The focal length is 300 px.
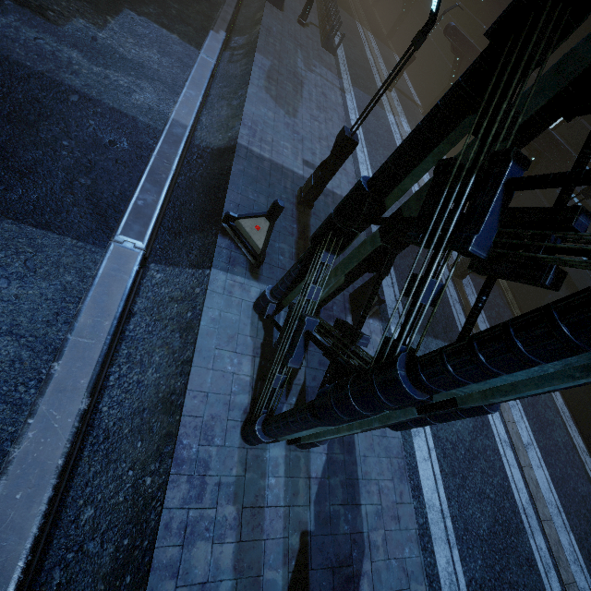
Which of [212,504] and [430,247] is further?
[212,504]

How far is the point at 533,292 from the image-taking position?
46.5 feet

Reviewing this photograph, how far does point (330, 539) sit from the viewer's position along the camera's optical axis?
5070 mm

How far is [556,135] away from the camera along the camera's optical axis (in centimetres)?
1359

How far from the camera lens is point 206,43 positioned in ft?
40.1

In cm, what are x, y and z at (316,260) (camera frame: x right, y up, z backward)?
(33, 54, -463)

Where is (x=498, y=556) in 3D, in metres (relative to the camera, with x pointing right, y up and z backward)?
(4.57, -5.89, -6.67)

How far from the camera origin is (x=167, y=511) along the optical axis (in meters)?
4.18

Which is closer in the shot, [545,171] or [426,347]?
[426,347]

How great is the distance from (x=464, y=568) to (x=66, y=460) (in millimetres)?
7721

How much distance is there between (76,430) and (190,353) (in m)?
1.97

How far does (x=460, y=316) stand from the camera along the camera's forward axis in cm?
1112

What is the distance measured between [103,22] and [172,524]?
15462 millimetres

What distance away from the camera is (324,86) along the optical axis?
15789mm

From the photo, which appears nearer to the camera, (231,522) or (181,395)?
(231,522)

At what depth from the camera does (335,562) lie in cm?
494

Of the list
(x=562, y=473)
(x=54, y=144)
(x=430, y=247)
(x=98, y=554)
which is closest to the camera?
(x=430, y=247)

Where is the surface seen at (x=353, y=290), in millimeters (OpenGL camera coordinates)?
(1691, 149, -8656)

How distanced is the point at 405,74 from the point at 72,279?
115 ft

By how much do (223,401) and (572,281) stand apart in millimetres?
15518

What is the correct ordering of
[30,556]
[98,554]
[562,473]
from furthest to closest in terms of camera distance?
[562,473], [98,554], [30,556]

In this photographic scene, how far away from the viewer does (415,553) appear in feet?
18.7

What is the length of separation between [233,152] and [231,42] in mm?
10199
